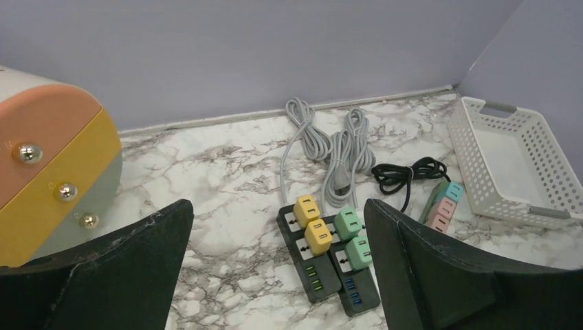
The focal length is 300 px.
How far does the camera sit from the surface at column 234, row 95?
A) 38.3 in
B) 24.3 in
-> B
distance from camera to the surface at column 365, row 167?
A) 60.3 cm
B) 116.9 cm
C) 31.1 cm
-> A
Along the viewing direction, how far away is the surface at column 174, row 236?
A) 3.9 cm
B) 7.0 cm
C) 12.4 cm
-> C
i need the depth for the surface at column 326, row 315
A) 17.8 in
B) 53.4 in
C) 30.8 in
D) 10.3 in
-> A
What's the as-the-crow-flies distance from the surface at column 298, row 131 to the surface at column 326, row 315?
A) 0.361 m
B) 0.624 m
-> A
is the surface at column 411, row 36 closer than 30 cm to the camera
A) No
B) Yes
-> A
